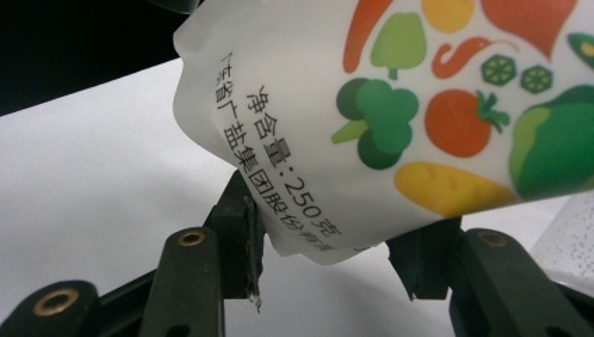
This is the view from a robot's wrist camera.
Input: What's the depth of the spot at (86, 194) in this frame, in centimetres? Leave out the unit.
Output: 20.3
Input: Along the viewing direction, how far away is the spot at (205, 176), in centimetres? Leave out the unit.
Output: 21.6
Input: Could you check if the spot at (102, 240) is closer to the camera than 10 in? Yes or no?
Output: Yes
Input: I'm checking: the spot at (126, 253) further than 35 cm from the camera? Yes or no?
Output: No
